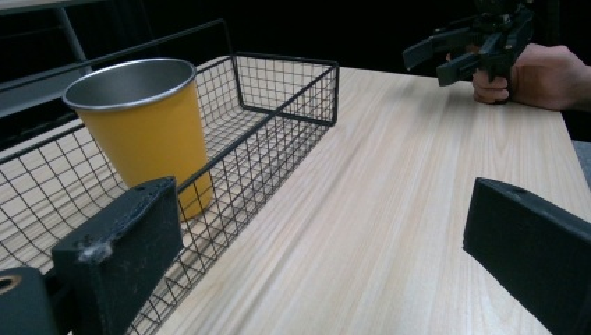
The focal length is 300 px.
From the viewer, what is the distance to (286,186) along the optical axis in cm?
28.9

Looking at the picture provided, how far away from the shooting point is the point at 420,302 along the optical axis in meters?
0.188

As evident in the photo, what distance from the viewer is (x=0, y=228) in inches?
10.25

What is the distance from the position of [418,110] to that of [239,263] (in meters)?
0.308

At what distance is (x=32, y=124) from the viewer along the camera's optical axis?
191.8 cm

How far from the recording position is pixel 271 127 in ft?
1.255

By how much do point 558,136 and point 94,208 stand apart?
0.485m

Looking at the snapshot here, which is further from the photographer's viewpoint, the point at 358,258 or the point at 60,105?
the point at 60,105

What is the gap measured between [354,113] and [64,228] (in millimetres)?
336

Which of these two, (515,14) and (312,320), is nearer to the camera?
(312,320)

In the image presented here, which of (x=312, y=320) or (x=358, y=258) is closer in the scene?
(x=312, y=320)

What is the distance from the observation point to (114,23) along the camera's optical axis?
81.61 inches

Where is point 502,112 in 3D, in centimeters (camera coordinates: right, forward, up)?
(26.4, 38.4, 7.1)

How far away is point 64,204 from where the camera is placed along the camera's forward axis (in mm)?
276

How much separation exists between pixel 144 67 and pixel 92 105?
48mm

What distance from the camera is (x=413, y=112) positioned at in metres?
0.398

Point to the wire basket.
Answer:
[209,173]

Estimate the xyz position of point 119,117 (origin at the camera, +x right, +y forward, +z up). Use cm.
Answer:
(-10.4, 17.8, 2.9)
